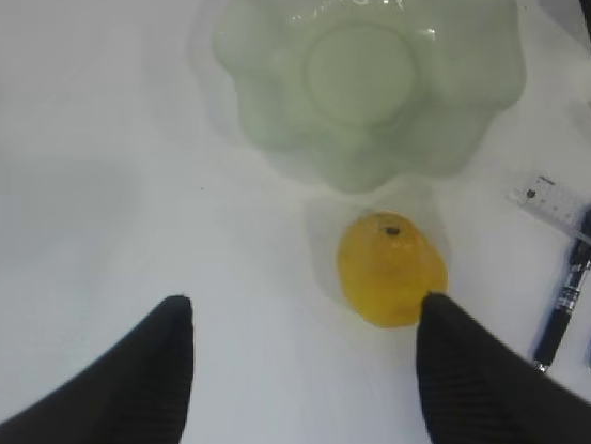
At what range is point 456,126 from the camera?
0.407 m

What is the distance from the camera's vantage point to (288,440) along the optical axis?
364 millimetres

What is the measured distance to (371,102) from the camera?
0.415 meters

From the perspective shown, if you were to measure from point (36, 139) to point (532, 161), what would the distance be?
0.382 meters

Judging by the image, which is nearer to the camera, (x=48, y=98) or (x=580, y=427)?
(x=580, y=427)

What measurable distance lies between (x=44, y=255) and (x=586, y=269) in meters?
0.391

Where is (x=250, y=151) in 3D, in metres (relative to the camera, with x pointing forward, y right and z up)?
(0.407, -0.035, 0.055)

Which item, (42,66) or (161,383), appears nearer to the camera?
(161,383)

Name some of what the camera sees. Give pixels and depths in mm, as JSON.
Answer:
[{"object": "pens", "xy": [574, 276], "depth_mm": 379}]

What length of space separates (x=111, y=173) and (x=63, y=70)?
9.8cm

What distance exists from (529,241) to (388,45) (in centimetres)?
18.8

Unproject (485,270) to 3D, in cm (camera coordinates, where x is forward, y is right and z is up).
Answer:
(38.6, 13.8, -3.5)

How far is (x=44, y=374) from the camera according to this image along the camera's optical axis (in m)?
0.373

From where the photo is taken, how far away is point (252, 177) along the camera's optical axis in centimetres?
40.3

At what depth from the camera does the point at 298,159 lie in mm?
405

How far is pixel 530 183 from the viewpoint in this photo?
1.301 feet

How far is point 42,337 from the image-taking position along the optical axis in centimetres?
37.8

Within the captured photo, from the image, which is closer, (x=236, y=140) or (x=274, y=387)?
(x=274, y=387)
